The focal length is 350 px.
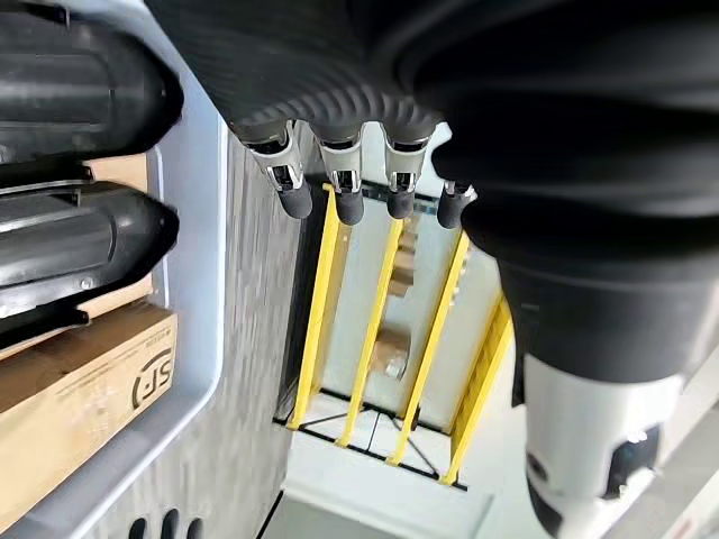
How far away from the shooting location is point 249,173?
1.107 m

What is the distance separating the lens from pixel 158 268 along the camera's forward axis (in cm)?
47.0

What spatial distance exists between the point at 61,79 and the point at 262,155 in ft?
1.055

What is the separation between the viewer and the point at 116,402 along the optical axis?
42.4 centimetres

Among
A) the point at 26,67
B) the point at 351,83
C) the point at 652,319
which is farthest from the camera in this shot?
the point at 26,67

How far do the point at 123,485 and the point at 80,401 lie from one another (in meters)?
0.124

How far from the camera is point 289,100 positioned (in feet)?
0.267

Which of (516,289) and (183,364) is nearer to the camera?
(516,289)

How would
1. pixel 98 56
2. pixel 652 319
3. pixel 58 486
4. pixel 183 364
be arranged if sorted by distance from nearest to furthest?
pixel 652 319
pixel 98 56
pixel 58 486
pixel 183 364

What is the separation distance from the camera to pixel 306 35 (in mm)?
62

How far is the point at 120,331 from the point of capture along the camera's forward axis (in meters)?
0.419

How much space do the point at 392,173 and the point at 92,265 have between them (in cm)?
36.3

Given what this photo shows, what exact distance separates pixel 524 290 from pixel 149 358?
510 mm

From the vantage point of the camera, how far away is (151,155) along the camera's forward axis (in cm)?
42.6

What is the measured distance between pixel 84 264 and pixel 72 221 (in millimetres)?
46

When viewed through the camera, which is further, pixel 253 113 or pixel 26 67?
pixel 26 67

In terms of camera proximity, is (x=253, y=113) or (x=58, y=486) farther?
(x=58, y=486)

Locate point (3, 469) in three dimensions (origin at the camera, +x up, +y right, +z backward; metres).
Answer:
(-0.162, -0.328, -0.313)

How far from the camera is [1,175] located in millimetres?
279

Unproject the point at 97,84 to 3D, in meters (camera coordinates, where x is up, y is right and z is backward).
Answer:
(0.198, -0.259, -0.338)

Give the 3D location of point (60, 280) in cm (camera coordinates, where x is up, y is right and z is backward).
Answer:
(1.0, -29.7, -34.2)

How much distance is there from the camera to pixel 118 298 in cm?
41.3

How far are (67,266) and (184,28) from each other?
0.379m
